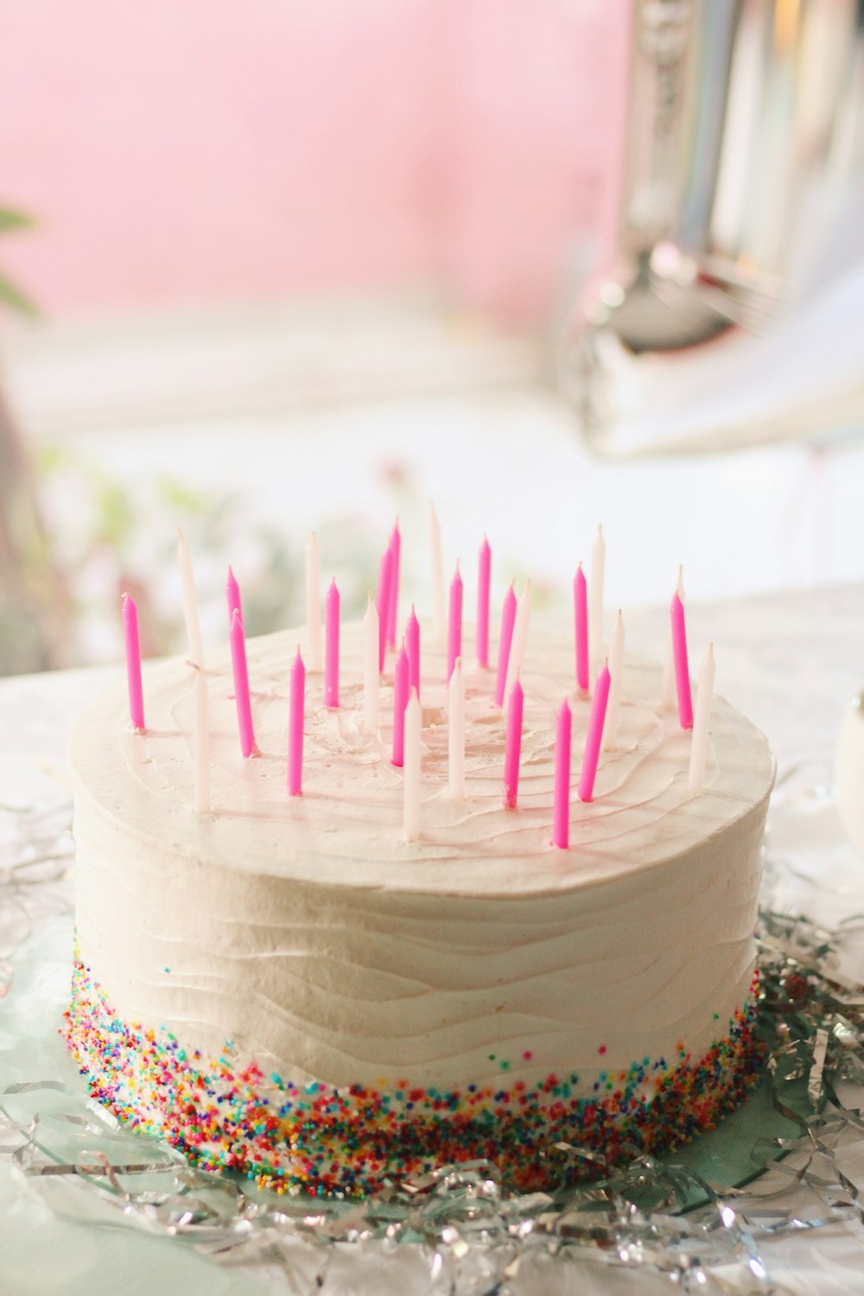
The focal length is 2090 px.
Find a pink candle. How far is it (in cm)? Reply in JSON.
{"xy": [562, 778], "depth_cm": 71.0}
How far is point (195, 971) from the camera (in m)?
0.727
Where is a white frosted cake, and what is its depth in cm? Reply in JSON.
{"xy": [412, 940], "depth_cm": 70.0}
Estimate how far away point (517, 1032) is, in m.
0.717
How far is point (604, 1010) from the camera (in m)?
0.724
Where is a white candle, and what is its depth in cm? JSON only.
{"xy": [701, 725], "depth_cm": 75.6}
